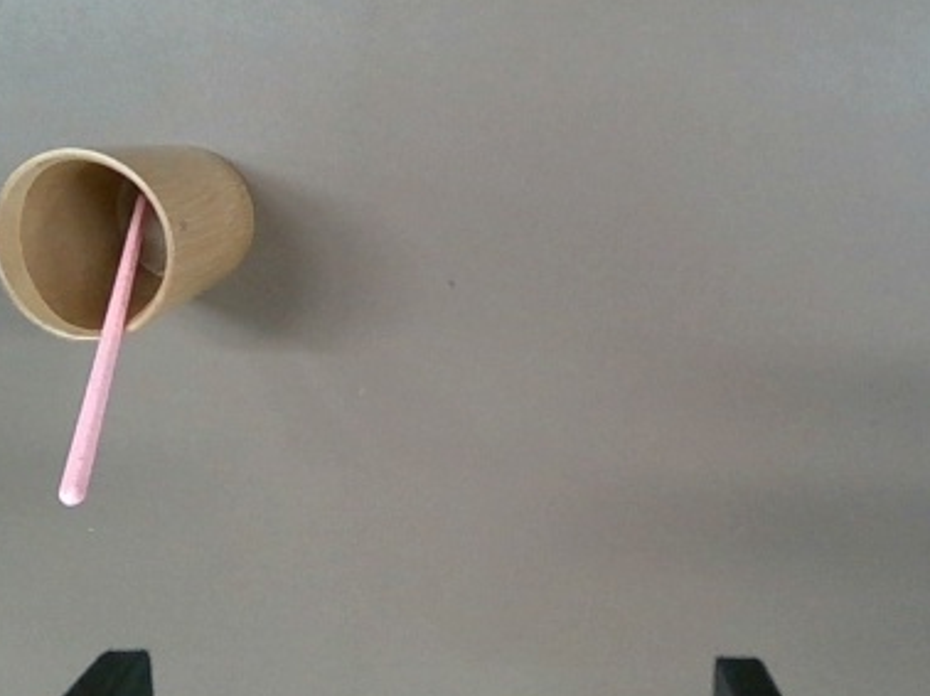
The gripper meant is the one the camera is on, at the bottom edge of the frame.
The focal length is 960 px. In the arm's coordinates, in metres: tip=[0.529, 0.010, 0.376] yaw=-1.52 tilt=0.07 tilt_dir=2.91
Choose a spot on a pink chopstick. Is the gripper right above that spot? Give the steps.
Pink chopstick: at (87, 438)
Going straight down, the gripper lands at: (493, 316)
Error right in the image ~ -0.149 m
Error up in the image ~ -0.013 m
Image right, in the arm's axes = (cos(yaw), sin(yaw)) = (cos(-1.52), sin(-1.52)) = (0.051, -0.999)
Image up, in the arm's axes = (-sin(yaw), cos(yaw)) = (0.999, 0.051)
Move = error right * image right + error up * image up = -0.149 * (0.051, -0.999) + (-0.013) * (0.999, 0.051) = (-0.021, 0.148) m
New position = tip + move = (0.529, 0.010) + (-0.021, 0.148) = (0.508, 0.158) m
Distance to move = sqrt((-0.021)**2 + 0.148**2) = 0.149 m
Lined up (within 0.02 m)? 0.149 >= 0.02, so no
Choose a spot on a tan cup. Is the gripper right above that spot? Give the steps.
Tan cup: at (60, 225)
Going straight down, the gripper lands at: (493, 316)
Error right in the image ~ -0.201 m
Error up in the image ~ 0.060 m
Image right, in the arm's axes = (cos(yaw), sin(yaw)) = (cos(-1.52), sin(-1.52)) = (0.051, -0.999)
Image up, in the arm's axes = (-sin(yaw), cos(yaw)) = (0.999, 0.051)
Move = error right * image right + error up * image up = -0.201 * (0.051, -0.999) + 0.060 * (0.999, 0.051) = (0.050, 0.204) m
New position = tip + move = (0.529, 0.010) + (0.050, 0.204) = (0.579, 0.214) m
Distance to move = sqrt(0.050**2 + 0.204**2) = 0.210 m
Lined up (within 0.02 m)? 0.210 >= 0.02, so no
